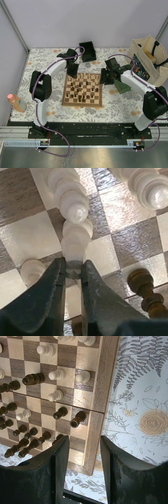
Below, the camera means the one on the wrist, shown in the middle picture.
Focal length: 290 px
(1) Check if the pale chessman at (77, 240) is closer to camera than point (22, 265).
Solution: Yes
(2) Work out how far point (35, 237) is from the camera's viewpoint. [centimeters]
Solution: 17.1cm
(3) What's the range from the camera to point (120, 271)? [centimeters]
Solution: 20.1cm
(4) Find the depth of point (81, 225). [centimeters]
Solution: 16.1cm
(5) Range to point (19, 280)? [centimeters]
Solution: 18.7cm
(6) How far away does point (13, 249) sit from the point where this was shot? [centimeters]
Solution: 17.2cm
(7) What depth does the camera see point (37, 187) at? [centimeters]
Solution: 15.4cm
